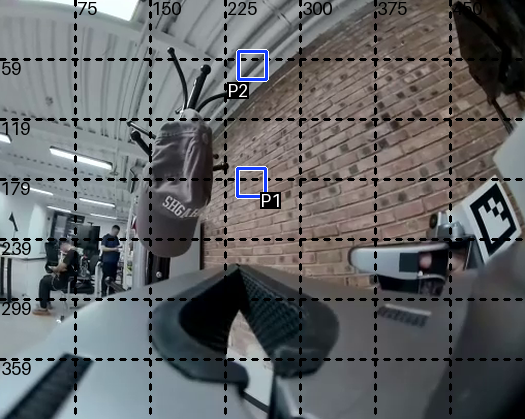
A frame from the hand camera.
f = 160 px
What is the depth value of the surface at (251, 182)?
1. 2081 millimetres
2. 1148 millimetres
2.
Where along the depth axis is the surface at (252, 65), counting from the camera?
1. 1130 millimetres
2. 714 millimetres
1.
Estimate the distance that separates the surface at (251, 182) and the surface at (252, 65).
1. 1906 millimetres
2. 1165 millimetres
2.
